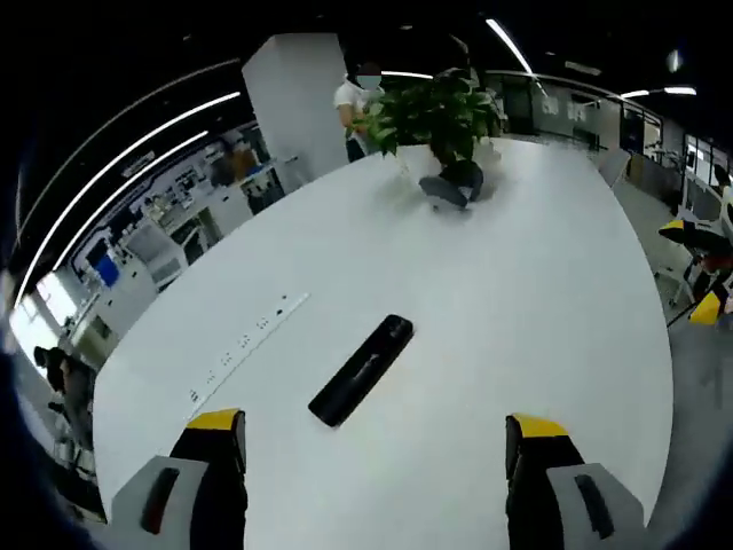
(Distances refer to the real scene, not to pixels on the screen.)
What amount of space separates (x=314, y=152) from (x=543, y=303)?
2.742 meters

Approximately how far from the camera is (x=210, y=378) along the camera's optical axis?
29.1 cm

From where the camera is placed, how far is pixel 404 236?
0.447 m

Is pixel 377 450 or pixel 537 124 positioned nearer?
pixel 377 450

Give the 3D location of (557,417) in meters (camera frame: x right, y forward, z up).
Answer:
(0.177, 0.168, -0.122)

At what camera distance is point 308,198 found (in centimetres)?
76.8

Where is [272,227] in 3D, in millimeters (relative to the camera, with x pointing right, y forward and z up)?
(-319, 658, 200)

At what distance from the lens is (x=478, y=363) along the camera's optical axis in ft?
0.781

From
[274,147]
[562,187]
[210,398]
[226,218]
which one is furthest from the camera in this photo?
[274,147]

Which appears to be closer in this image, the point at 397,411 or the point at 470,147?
the point at 397,411

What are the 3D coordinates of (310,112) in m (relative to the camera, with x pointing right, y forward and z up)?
(-0.736, 2.019, 1.976)

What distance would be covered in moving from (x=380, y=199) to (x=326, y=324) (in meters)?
0.416

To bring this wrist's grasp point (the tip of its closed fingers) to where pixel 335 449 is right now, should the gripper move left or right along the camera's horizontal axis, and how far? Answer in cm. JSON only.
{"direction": "left", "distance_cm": 4.0}

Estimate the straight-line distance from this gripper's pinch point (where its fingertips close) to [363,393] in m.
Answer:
0.130

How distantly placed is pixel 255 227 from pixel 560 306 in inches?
32.32

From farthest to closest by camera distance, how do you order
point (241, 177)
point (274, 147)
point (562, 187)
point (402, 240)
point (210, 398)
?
point (274, 147), point (241, 177), point (562, 187), point (402, 240), point (210, 398)

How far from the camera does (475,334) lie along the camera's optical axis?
26.6 cm

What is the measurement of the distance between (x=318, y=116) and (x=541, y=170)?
7.845 feet

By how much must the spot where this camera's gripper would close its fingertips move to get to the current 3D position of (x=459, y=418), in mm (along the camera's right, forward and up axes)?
(81, 77, -69)

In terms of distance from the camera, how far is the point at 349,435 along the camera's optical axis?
0.691 feet

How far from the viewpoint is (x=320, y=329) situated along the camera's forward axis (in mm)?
323

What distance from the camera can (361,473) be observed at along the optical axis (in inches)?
7.07

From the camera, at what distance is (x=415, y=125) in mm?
448

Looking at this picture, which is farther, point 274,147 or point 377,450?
point 274,147

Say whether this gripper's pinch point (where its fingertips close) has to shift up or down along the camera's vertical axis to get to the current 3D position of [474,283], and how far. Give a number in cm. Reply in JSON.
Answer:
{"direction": "up", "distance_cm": 6.5}

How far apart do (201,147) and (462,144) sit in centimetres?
522.7

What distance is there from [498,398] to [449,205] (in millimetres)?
433
